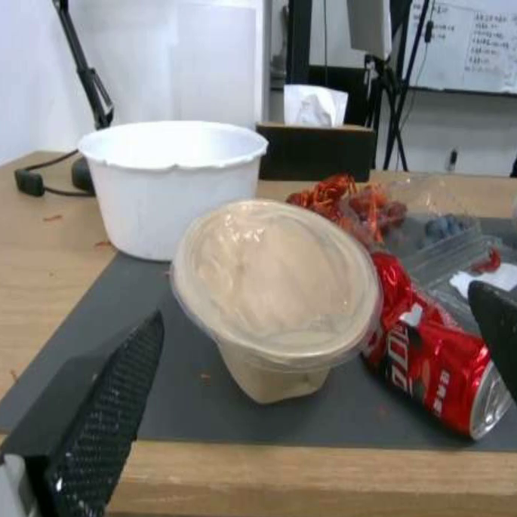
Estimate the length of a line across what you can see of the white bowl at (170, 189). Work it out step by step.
Physical span ≈ 17.8 cm
Edges: (97, 195), (256, 184)
Span in pixels = √((256 − 97)² + (195 − 184)²) = 159 px
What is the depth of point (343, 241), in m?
0.307
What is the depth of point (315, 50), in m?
2.631
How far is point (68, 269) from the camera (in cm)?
40.7
